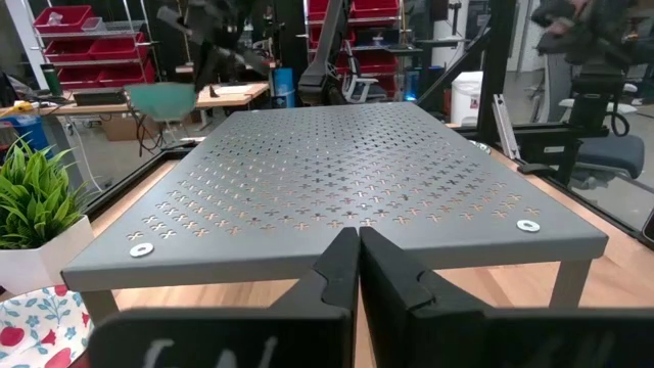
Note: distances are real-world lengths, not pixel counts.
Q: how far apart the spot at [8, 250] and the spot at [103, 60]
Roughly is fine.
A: 97 inches
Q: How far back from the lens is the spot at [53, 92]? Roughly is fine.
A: 103 inches
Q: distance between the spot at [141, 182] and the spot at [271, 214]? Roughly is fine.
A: 23 inches
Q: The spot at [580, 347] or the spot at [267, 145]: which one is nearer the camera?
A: The spot at [580, 347]
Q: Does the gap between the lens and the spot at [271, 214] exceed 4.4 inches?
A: Yes
